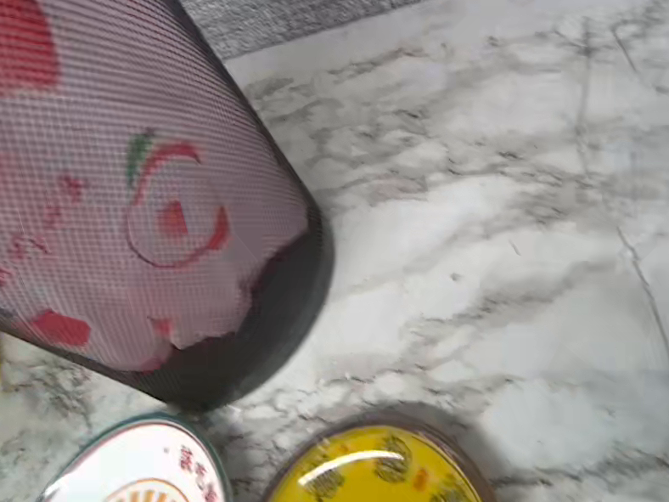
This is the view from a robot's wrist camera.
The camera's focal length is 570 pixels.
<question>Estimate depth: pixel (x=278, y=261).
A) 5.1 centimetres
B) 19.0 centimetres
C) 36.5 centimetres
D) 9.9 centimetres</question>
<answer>C)</answer>
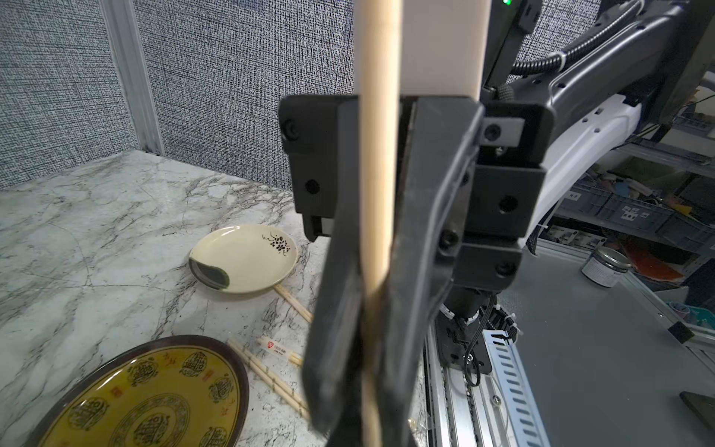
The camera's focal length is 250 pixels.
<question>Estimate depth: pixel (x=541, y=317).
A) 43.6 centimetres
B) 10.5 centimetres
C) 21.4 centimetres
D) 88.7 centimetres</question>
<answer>A)</answer>
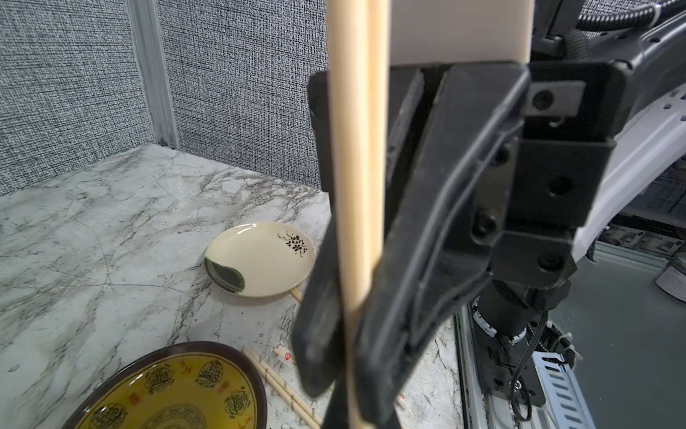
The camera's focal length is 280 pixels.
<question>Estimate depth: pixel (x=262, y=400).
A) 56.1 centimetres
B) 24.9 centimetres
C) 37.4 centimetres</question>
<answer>B)</answer>
